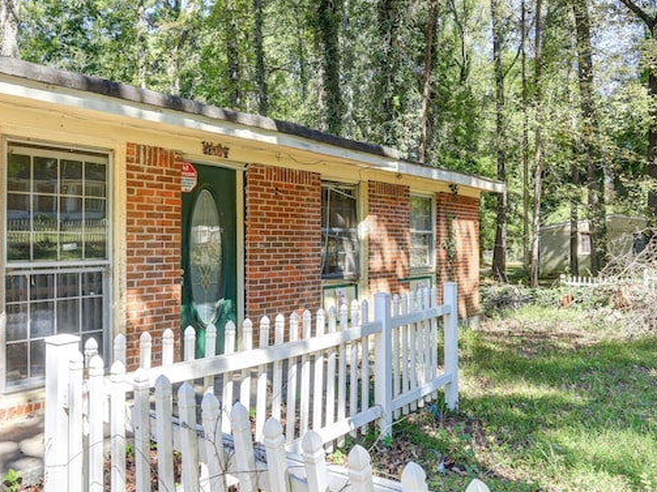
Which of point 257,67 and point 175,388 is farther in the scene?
point 257,67

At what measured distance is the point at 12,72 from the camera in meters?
3.06

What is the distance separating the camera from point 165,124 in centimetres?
417

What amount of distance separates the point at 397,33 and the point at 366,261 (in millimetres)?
7455

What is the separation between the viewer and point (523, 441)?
4.28 metres

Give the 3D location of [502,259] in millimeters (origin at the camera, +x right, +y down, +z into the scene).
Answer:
(6023, 452, 18386)

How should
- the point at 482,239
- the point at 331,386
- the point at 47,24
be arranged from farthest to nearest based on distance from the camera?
1. the point at 482,239
2. the point at 47,24
3. the point at 331,386

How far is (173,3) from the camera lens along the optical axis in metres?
19.3

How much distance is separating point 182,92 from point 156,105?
1737 cm

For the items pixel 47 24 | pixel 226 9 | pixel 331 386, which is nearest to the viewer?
pixel 331 386

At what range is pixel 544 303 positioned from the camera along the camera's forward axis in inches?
523

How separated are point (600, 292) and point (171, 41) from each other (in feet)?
49.9

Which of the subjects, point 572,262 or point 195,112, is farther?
point 572,262

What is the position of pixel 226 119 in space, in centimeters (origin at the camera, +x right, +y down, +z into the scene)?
(-91, -113, 454)

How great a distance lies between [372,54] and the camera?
42.9ft

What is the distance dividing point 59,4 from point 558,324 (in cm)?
2004

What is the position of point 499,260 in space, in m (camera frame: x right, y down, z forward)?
(5.96, 0.50, 18.48)

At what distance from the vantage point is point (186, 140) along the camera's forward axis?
4.97 m

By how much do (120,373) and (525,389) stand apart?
4.93 meters

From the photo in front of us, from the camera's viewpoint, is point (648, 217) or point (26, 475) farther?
point (648, 217)

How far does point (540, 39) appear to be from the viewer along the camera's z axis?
50.5 ft

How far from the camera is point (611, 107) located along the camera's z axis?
14458 mm

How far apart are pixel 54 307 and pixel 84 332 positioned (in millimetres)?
339
